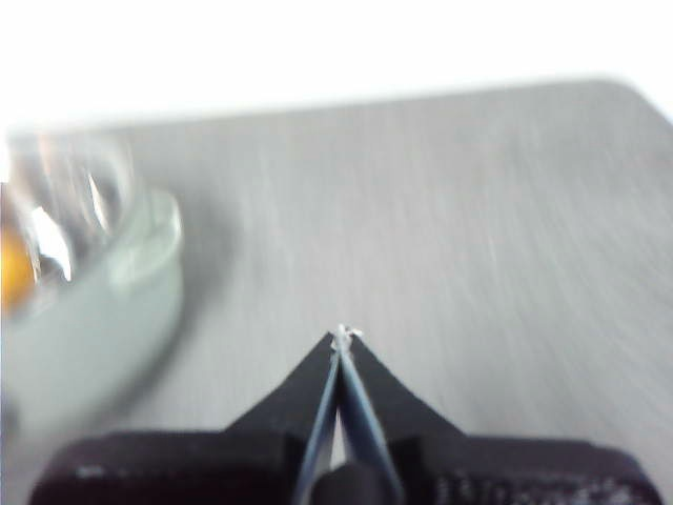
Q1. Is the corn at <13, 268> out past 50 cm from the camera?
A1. No

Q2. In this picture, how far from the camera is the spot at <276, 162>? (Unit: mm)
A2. Its depth is about 631 mm.

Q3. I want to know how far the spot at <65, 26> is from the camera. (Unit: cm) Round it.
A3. 64 cm or so.

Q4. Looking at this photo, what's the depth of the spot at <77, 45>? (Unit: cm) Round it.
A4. It's 66 cm away.

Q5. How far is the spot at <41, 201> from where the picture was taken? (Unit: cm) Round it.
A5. Its depth is about 42 cm.

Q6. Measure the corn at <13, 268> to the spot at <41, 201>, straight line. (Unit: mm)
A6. It's about 62 mm.

